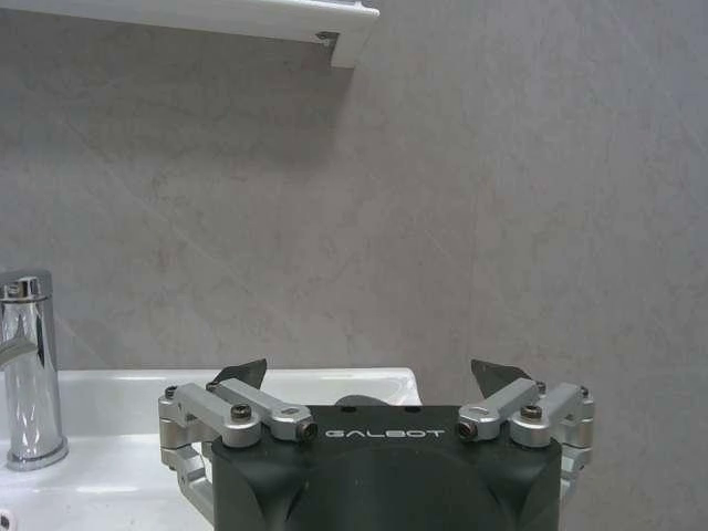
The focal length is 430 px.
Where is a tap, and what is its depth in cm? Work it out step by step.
Position in the image: (28, 351)
Edges: (24, 270), (38, 468)
Size in pixels = √((38 − 24)² + (468 − 270)²) = 198 px
Real size ≈ 19.5 cm
Distance = focal length × real size ÷ size in pixels = 430 × 19.5 ÷ 198 = 42.3 cm
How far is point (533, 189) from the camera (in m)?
0.565
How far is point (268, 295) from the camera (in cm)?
52.1
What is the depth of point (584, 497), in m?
0.622
